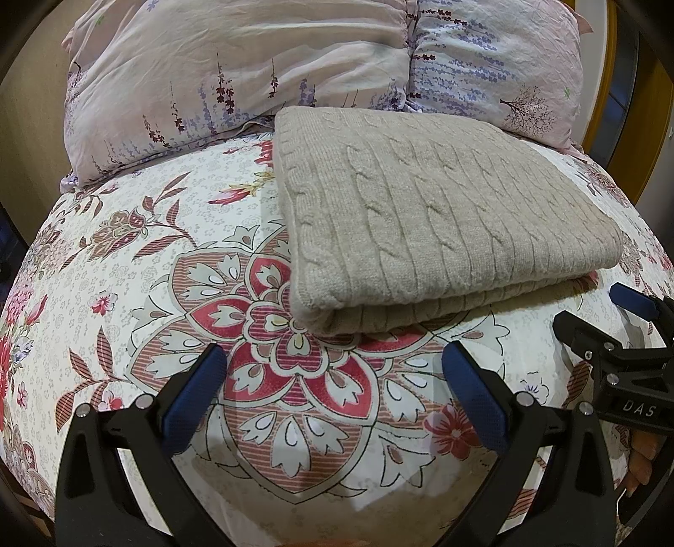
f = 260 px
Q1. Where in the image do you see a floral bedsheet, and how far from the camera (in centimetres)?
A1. (148, 261), 15.2 centimetres

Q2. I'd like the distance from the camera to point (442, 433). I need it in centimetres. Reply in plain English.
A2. It's roughly 8.9 centimetres from the lens.

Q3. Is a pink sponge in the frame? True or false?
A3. False

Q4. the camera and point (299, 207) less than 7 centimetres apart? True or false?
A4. False

